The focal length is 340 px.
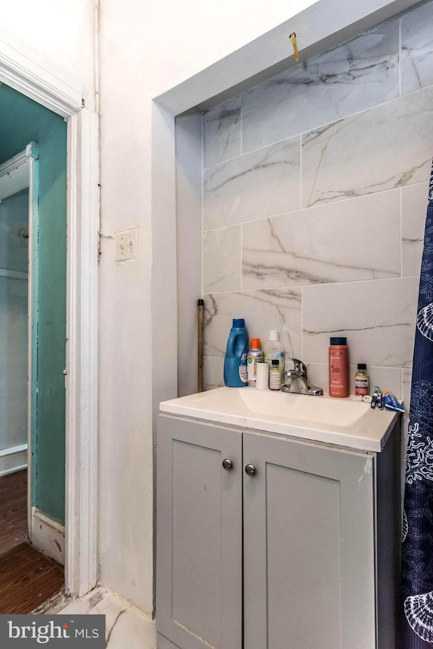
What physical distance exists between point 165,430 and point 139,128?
1.05m

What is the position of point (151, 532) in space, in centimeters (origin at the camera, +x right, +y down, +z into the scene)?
(-22, 71, 115)

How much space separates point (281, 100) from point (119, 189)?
2.29 feet

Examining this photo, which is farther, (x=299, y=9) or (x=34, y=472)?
(x=34, y=472)

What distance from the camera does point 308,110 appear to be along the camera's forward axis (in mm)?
1207

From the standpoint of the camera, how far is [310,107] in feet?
3.94

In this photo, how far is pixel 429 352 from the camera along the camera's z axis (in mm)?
830

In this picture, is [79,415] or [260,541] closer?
[260,541]

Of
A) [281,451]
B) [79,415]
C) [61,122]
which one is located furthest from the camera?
[61,122]

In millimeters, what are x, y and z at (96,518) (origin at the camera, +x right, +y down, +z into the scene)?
(-466, 754, 1311)

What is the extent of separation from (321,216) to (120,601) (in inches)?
61.4

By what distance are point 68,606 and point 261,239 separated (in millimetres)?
1526

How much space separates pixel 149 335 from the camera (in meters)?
1.17

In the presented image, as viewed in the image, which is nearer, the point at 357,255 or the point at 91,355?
the point at 357,255

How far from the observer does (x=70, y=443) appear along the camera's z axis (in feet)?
4.24

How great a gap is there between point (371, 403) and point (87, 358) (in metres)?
1.00

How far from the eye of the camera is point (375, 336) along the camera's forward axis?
1.06 metres

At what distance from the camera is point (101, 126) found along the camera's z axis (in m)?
1.33

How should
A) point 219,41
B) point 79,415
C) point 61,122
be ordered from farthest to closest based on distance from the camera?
point 61,122 > point 79,415 > point 219,41

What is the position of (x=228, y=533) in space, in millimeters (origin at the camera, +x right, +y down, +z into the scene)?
(31, 547, 883)

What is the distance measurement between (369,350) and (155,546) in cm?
98

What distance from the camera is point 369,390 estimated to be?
41.9 inches

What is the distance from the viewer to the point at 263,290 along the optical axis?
4.32 ft
